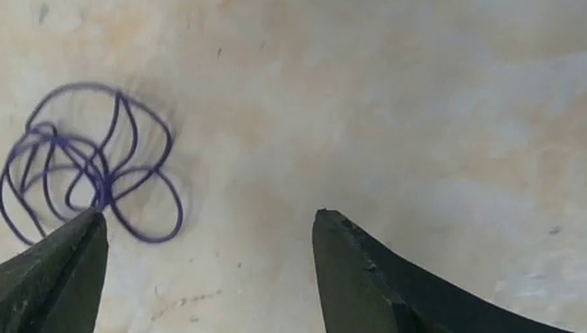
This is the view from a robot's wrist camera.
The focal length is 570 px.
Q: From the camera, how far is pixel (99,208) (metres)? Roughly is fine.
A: around 0.22m
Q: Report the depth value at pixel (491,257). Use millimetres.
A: around 188mm
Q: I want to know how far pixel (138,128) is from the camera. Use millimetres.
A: around 215mm
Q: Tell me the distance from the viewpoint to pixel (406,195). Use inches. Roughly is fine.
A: around 8in
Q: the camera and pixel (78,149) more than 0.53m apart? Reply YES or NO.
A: NO
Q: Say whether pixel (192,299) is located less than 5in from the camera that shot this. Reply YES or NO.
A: NO
